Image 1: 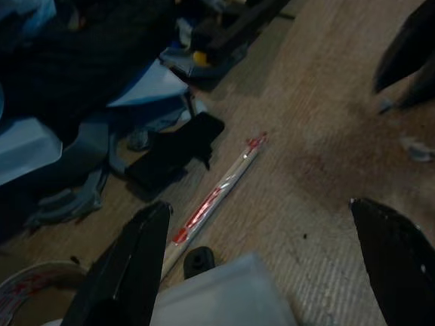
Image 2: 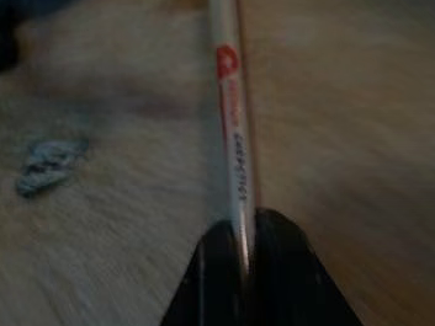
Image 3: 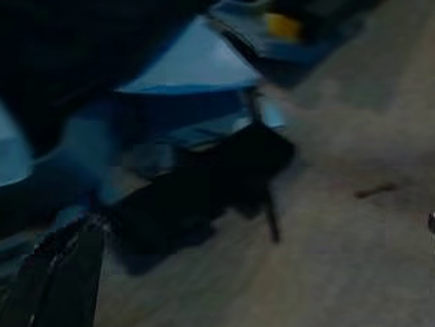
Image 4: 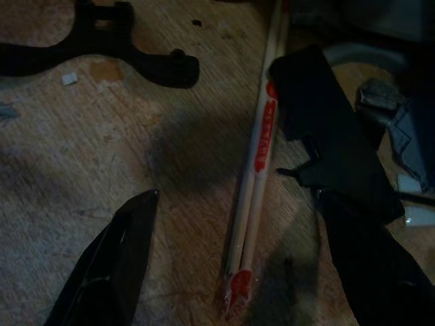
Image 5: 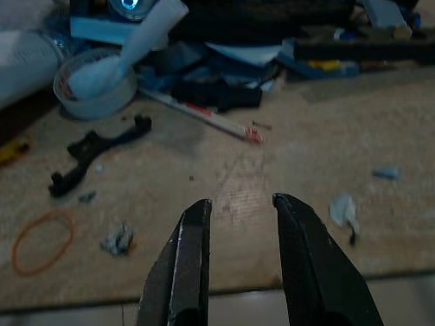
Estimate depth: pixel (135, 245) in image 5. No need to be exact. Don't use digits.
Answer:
two hundred twenty-seven millimetres
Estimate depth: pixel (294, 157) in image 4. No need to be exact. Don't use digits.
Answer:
one hundred seventeen millimetres
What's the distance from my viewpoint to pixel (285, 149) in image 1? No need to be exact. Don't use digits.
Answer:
two hundred forty-seven millimetres
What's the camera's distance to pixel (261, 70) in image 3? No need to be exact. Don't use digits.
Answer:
three hundred millimetres
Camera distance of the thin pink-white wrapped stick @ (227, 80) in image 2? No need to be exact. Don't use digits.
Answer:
one hundred twenty-four millimetres
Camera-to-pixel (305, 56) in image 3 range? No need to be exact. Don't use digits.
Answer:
two hundred ninety-one millimetres
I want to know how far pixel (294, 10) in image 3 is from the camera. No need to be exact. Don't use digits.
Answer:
two hundred seventy-five millimetres
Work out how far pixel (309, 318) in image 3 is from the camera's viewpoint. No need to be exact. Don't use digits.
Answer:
two hundred thirteen millimetres
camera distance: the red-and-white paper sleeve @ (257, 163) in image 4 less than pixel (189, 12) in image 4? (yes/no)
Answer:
yes
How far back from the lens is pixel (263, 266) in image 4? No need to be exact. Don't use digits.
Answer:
one hundred four millimetres
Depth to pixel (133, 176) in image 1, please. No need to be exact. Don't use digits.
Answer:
two hundred thirty-one millimetres
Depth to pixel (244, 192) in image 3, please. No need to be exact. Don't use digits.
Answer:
two hundred forty-one millimetres
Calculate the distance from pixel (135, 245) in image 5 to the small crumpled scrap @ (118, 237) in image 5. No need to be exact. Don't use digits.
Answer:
fourteen millimetres
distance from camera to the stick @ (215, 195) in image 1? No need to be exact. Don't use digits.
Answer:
two hundred twenty-eight millimetres
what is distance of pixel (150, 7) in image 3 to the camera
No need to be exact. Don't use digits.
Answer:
two hundred fifty millimetres
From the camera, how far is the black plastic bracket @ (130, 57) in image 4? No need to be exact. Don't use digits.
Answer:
one hundred twenty-four millimetres
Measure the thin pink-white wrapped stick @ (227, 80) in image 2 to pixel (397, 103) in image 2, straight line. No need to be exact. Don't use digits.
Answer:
forty-one millimetres
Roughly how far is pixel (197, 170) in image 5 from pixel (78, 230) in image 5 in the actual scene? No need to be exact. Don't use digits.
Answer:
ninety-seven millimetres
